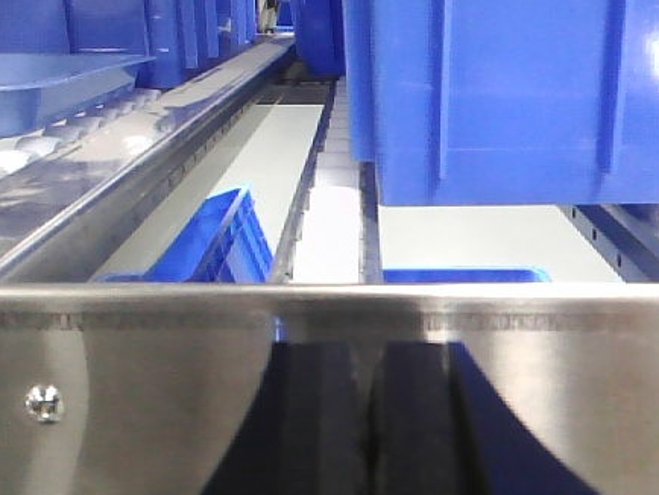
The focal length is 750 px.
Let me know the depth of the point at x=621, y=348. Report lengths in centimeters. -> 18.8 cm
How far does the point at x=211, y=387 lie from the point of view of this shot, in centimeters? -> 19.3 cm
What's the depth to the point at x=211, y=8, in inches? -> 29.8 in
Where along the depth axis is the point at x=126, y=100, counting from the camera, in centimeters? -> 55.8 cm
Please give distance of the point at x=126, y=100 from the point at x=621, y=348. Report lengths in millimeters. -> 453 mm
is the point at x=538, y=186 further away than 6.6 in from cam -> yep
